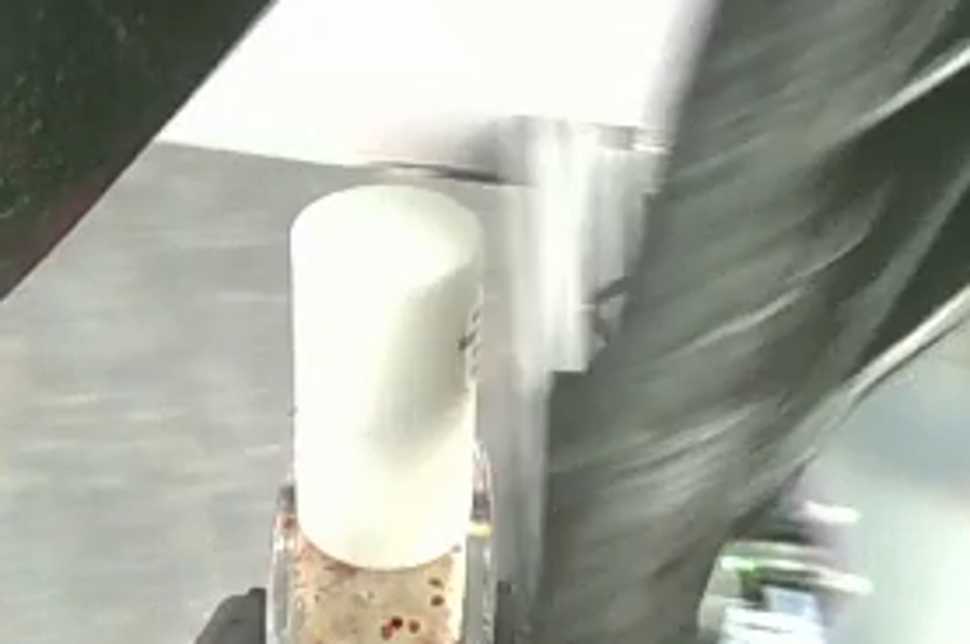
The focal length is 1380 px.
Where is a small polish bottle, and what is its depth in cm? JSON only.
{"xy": [379, 568], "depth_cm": 12.0}
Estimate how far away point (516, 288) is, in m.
0.78
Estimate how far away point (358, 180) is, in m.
0.82
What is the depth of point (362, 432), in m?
0.11
